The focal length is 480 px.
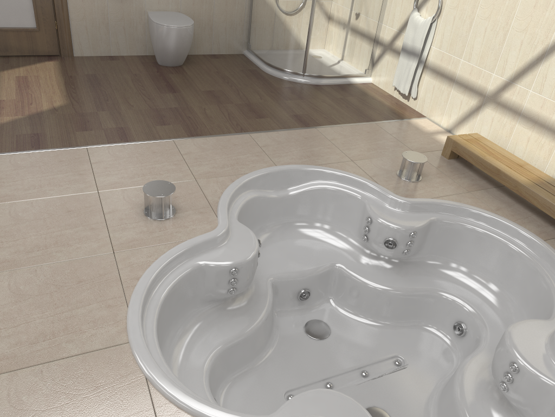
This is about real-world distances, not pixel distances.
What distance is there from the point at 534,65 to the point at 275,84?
1929mm

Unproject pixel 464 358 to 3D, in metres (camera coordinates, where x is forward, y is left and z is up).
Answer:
(2.54, -0.99, -0.79)

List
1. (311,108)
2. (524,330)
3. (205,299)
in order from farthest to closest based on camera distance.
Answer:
1. (311,108)
2. (205,299)
3. (524,330)

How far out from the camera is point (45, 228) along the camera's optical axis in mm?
2104

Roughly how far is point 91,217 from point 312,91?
7.67 feet

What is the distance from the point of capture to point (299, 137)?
126 inches

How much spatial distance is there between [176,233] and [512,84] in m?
2.30

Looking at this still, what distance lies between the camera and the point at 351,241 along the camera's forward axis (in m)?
2.86

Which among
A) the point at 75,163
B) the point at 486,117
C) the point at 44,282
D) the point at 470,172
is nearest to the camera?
the point at 44,282

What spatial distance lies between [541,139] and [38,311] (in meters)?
2.83

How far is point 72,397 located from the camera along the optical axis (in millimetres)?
1452

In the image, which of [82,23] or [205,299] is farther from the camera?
[82,23]

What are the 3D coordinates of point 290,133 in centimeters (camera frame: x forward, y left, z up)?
(322, -9, 50)

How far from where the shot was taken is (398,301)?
8.71 ft

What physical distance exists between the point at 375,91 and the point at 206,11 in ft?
5.47

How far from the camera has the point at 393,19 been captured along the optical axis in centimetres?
396

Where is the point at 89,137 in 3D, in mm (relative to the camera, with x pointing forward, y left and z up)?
(2863, 1118, 421)

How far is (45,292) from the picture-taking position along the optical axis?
5.88 ft

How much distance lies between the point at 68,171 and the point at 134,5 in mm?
2130

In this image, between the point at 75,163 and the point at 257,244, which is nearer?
the point at 257,244

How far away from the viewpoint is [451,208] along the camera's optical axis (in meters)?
2.64

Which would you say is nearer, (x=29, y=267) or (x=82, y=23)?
(x=29, y=267)

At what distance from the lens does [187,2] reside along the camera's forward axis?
4189 millimetres
